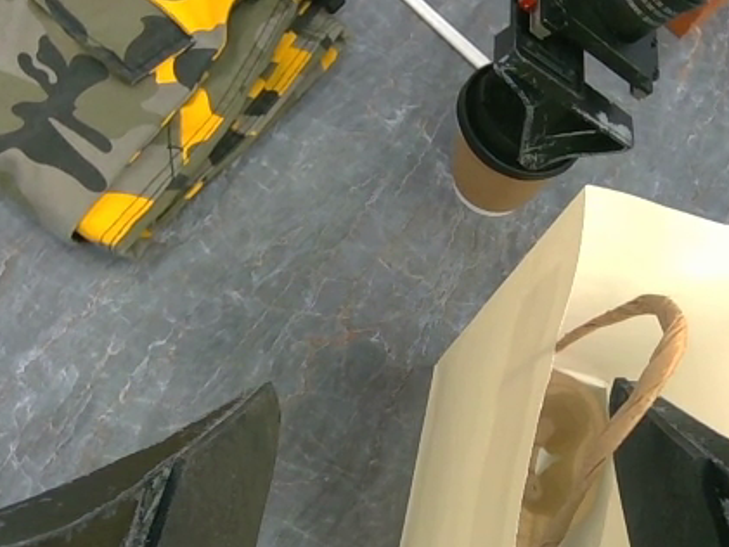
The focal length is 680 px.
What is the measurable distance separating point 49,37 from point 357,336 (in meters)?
0.297

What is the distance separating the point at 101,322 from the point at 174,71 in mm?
179

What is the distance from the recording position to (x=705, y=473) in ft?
0.295

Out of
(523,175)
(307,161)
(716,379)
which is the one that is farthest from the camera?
(307,161)

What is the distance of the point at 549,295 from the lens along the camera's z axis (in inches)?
9.07

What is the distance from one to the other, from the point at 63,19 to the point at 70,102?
0.071m

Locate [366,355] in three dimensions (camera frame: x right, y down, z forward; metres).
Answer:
(0.002, 0.058, 0.479)

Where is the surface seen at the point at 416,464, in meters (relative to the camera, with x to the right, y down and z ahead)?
(0.035, 0.129, 0.450)

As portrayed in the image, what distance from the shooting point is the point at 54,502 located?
8.8 centimetres

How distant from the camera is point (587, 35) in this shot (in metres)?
0.327

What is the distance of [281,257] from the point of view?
19.68 inches

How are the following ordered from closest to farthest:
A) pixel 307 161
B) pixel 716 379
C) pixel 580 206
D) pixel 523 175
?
pixel 580 206, pixel 716 379, pixel 523 175, pixel 307 161

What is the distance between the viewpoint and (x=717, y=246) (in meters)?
0.235

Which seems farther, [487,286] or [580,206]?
[487,286]

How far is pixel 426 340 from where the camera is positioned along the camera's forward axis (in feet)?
1.598

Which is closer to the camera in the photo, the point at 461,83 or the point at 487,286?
the point at 487,286

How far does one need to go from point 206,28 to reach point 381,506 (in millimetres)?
356

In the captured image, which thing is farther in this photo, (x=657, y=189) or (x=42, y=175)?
(x=657, y=189)

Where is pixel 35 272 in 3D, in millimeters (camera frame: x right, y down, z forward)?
(-218, 0, 483)

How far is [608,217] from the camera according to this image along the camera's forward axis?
227 millimetres

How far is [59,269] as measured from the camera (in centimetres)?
48.5

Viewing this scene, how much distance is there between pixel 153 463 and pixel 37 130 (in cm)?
42.4

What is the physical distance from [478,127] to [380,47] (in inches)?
6.82
